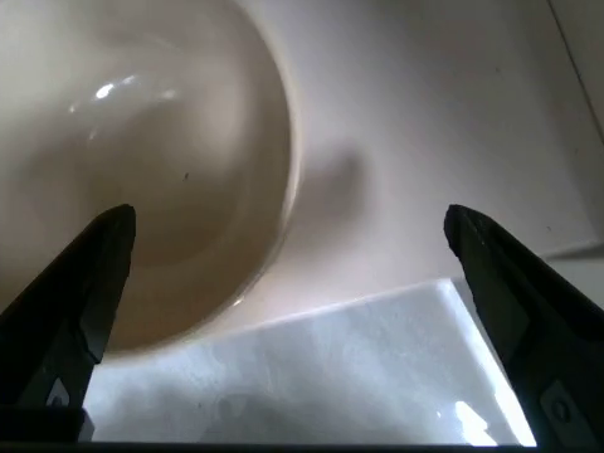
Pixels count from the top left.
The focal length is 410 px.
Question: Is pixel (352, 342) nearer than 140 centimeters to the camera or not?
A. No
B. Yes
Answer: B. Yes

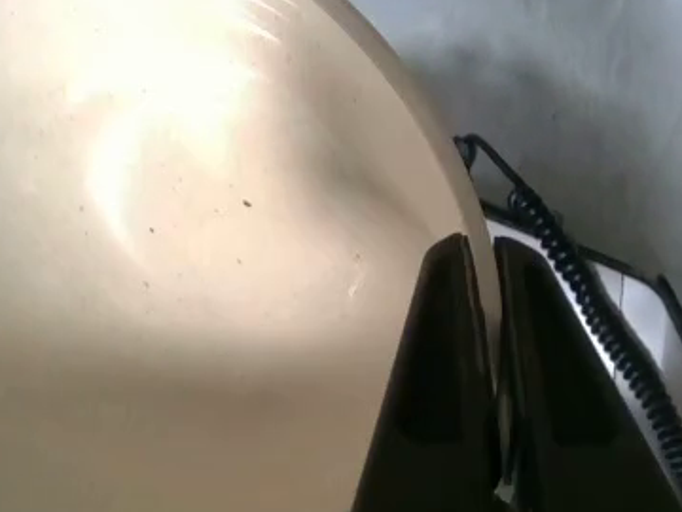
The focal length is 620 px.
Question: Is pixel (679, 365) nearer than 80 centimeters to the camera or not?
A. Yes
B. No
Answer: A. Yes

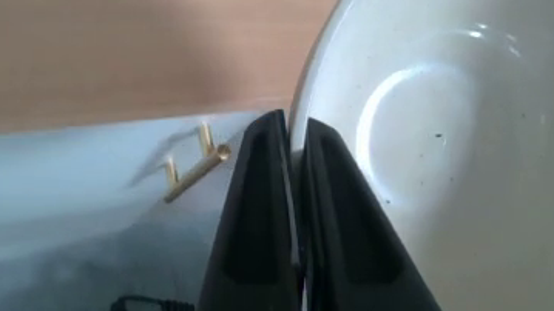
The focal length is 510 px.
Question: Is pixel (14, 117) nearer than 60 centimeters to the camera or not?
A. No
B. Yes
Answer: B. Yes

